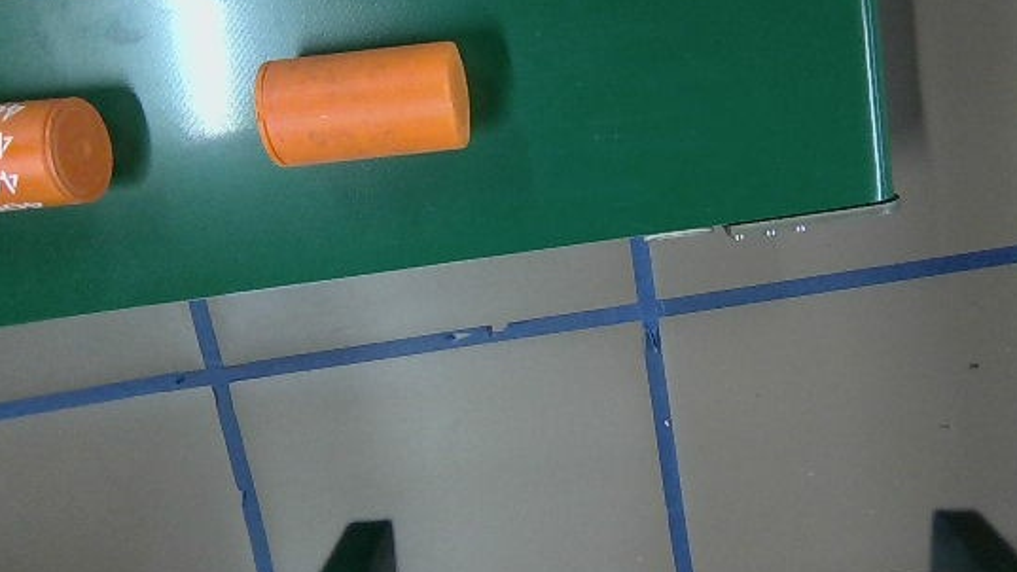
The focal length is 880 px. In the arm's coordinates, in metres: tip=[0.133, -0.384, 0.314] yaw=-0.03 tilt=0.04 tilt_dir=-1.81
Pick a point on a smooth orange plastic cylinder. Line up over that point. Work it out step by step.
Smooth orange plastic cylinder: pixel (385, 103)
Spot straight below the gripper: (620, 238)
Offset right in the picture ≈ -0.097 m
Offset up in the picture ≈ 0.076 m
Picture right, in the arm's axes = (cos(yaw), sin(yaw)) = (cos(-0.03), sin(-0.03)) = (1.000, -0.030)
Picture up, in the arm's axes = (-sin(yaw), cos(yaw)) = (0.030, 1.000)
Move = offset right · picture right + offset up · picture up = -0.097 · (1.000, -0.030) + 0.076 · (0.030, 1.000) = (-0.095, 0.079) m
Target = tip + move = (0.133, -0.384) + (-0.095, 0.079) = (0.038, -0.305) m
Distance to move = √((-0.095)² + 0.079²) = 0.124 m
Already lined up (within 0.02 m)? 0.124 ≥ 0.02, so no
